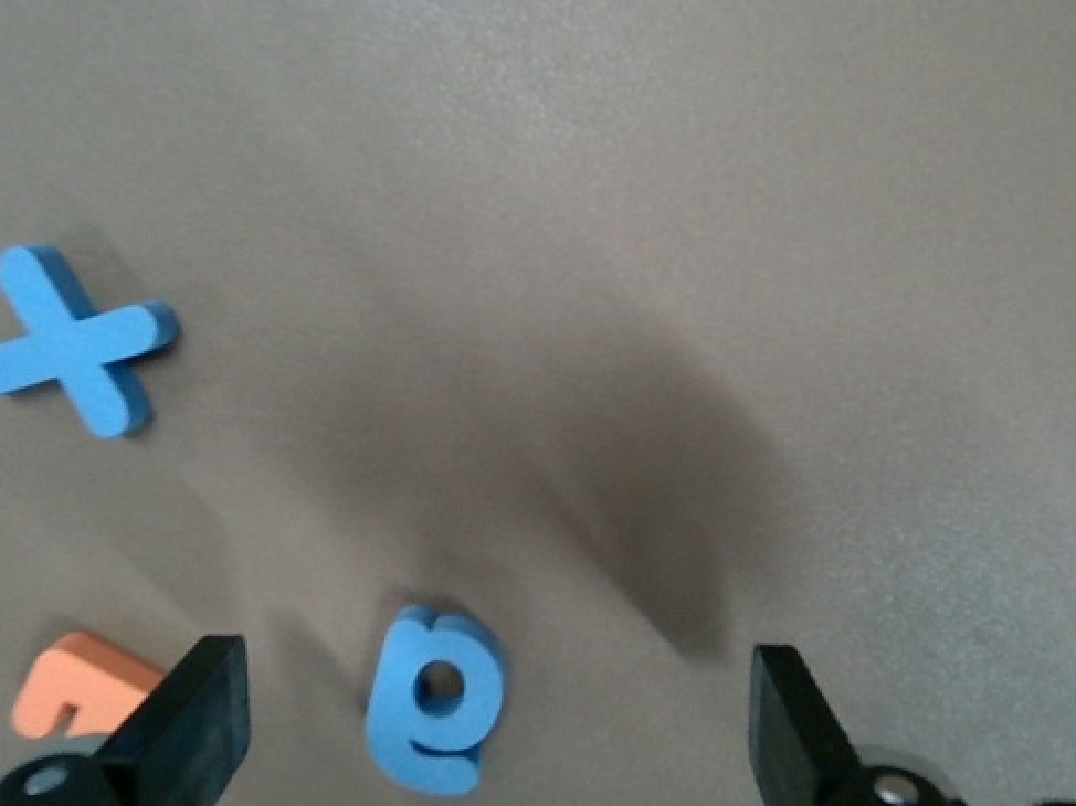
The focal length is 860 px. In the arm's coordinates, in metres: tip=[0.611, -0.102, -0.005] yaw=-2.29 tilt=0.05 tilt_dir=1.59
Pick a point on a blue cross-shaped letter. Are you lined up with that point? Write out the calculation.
Blue cross-shaped letter: pixel (74, 345)
Going straight down, the gripper lands at: (501, 684)
Offset right in the image ≈ -0.075 m
Offset up in the image ≈ 0.067 m
Image right, in the arm's axes = (cos(yaw), sin(yaw)) = (cos(-2.29), sin(-2.29)) = (-0.659, -0.752)
Image up, in the arm's axes = (-sin(yaw), cos(yaw)) = (0.752, -0.659)
Move = offset right * image right + offset up * image up = -0.075 * (-0.659, -0.752) + 0.067 * (0.752, -0.659) = (0.100, 0.012) m
Target = tip + move = (0.611, -0.102) + (0.100, 0.012) = (0.711, -0.090) m
Length of the move = sqrt(0.100^2 + 0.012^2) = 0.101 m
Lined up (within 0.02 m)? 0.101 >= 0.02, so no
